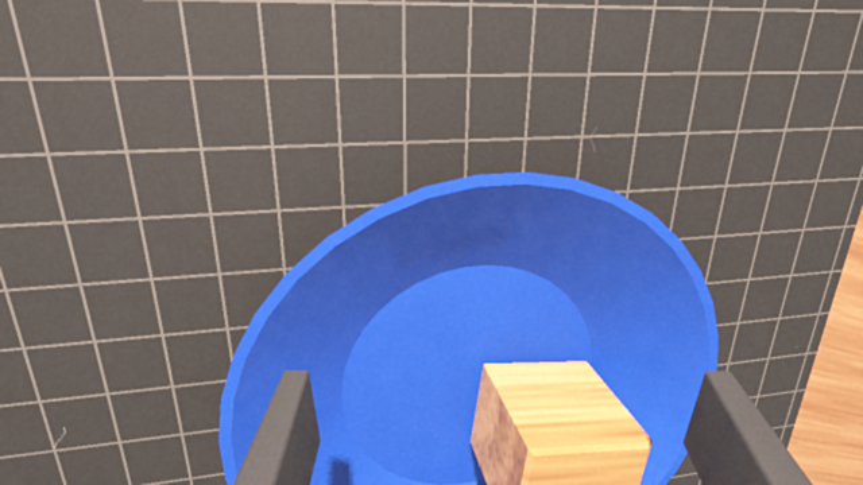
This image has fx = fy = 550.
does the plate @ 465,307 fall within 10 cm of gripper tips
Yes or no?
Yes.
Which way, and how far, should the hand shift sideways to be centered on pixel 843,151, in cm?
11.7 cm right.
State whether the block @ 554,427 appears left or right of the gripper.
Right.
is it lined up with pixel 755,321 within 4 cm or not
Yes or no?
No.
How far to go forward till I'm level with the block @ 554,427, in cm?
1.8 cm.
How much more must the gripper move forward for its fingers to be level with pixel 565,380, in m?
0.041 m.
